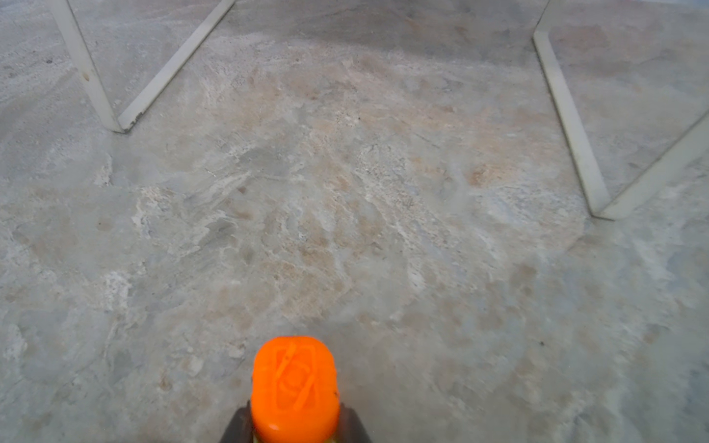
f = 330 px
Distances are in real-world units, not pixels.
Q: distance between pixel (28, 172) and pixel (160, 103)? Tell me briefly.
3.4 in or so.

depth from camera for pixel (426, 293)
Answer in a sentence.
I'd estimate 6.1 in.

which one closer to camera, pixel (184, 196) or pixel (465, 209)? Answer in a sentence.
I'd say pixel (184, 196).

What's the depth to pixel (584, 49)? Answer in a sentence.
I'd estimate 12.8 in.

